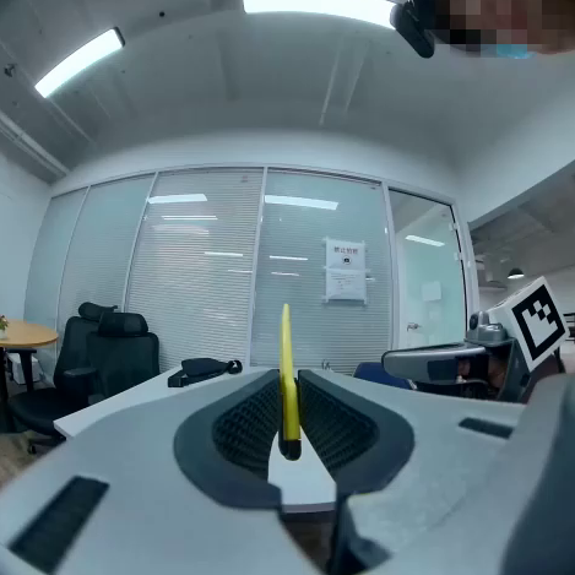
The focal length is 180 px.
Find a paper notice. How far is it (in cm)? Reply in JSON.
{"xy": [346, 276], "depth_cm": 130.9}
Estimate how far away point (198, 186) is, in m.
1.39
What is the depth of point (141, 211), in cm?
132.9
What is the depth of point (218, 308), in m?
1.24
